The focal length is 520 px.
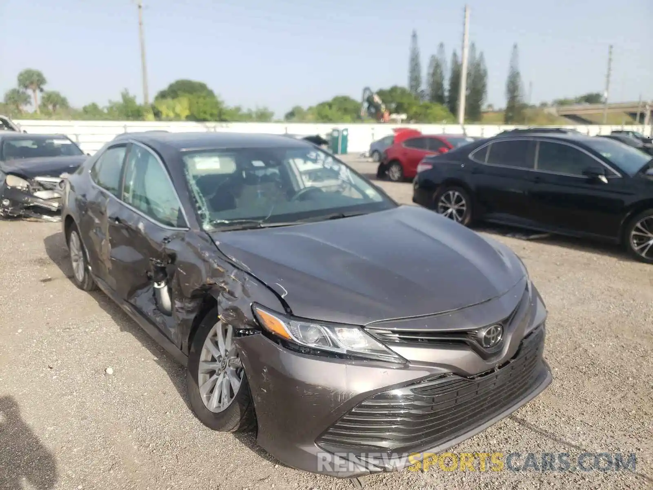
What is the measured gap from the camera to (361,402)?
2.13 m

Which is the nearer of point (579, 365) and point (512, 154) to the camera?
point (579, 365)

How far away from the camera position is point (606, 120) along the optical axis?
49.3m

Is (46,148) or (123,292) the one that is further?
(46,148)

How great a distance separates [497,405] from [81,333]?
3.28 meters

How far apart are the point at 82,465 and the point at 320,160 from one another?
8.51ft

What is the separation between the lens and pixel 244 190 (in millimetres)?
3404

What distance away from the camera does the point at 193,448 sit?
2723 mm

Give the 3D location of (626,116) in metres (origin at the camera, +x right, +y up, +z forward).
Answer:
(21.70, 9.28, 37.53)

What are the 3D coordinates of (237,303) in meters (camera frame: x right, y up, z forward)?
(-0.42, -0.28, 2.46)

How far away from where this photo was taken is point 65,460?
2652 millimetres

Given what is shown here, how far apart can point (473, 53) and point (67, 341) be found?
75.0 metres

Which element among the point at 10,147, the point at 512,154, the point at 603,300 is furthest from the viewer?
the point at 10,147

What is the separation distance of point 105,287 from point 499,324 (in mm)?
3226

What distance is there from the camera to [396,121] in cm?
5153

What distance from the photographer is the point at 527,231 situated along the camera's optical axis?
26.2 ft

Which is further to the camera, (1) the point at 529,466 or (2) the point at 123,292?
(2) the point at 123,292

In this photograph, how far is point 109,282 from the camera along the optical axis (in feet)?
13.6

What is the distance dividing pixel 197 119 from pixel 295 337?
4286cm

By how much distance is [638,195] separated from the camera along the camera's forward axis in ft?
20.2

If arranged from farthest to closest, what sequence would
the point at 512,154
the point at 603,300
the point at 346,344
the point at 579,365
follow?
the point at 512,154 → the point at 603,300 → the point at 579,365 → the point at 346,344

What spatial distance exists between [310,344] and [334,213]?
4.53 ft

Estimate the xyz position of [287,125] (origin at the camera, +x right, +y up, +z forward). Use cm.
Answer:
(-229, 700, 3055)
